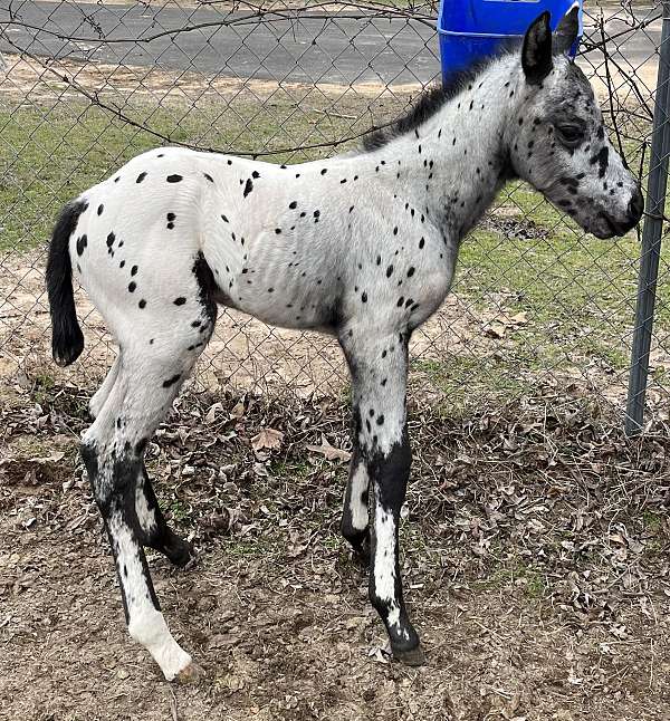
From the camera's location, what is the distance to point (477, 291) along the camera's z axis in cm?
566

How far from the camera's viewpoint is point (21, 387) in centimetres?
455

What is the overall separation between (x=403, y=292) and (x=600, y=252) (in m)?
3.95

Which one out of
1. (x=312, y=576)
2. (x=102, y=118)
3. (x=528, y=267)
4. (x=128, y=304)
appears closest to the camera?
(x=128, y=304)

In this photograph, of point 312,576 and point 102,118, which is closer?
point 312,576

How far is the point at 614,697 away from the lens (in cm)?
285

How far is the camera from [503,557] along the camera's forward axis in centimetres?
351

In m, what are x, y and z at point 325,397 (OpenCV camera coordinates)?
(-0.05, 0.21, 4.51)

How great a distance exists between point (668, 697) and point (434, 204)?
6.22ft

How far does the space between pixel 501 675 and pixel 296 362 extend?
7.78 ft

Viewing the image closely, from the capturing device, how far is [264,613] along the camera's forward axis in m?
3.23

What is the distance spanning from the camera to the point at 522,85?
269 centimetres

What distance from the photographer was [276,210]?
2834 millimetres

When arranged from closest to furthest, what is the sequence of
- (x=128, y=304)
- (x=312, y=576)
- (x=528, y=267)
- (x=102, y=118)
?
(x=128, y=304), (x=312, y=576), (x=528, y=267), (x=102, y=118)

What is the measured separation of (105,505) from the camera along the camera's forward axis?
2.88m

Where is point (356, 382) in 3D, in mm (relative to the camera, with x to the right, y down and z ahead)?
(78, 78, 2938)

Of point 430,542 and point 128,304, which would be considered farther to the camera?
point 430,542

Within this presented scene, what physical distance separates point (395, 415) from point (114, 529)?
42.2 inches

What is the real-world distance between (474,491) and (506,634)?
84cm

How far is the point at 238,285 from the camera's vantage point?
285 cm

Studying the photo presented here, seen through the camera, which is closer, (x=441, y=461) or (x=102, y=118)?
(x=441, y=461)

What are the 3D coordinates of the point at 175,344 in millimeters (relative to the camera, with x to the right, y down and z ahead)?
(-537, -55, 2771)

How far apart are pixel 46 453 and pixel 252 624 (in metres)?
1.57
